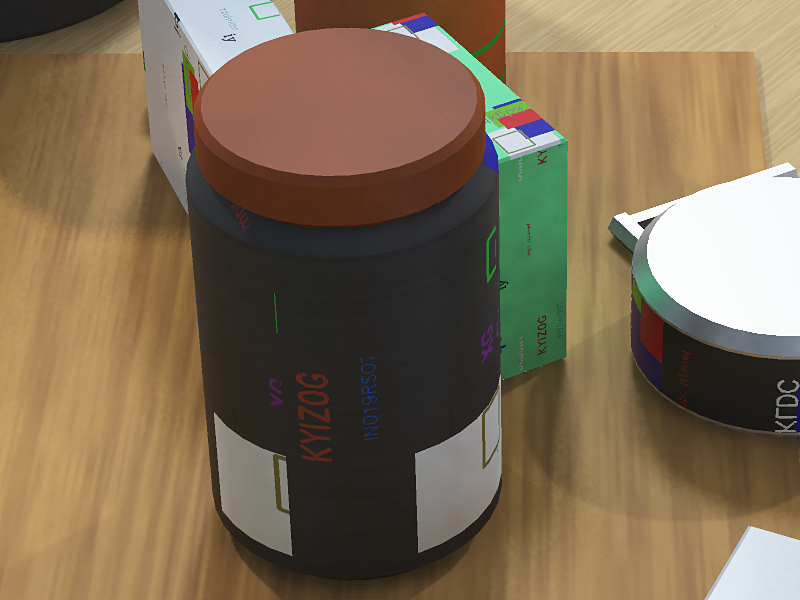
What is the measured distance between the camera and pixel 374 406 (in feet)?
2.37

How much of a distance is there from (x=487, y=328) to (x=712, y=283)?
96 mm

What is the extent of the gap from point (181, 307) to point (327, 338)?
0.16 metres

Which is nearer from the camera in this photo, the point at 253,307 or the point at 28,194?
the point at 253,307

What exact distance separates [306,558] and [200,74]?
0.526 ft

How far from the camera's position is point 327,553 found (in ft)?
2.46

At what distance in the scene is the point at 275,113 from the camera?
0.71 meters

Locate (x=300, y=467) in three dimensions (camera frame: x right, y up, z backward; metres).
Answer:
(-0.025, -0.042, -0.734)

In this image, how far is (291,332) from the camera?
2.328 ft

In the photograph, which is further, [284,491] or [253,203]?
[284,491]

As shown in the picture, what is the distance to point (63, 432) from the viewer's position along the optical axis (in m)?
0.82

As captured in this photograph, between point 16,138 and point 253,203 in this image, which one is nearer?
point 253,203

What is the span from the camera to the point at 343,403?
72.0 centimetres

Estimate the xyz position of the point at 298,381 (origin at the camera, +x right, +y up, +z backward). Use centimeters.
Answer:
(-2.5, -2.0, -71.8)

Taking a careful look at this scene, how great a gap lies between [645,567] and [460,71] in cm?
14.2

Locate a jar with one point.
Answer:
(348, 301)

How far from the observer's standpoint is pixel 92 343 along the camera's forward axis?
849mm

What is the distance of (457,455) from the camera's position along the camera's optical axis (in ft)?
2.44
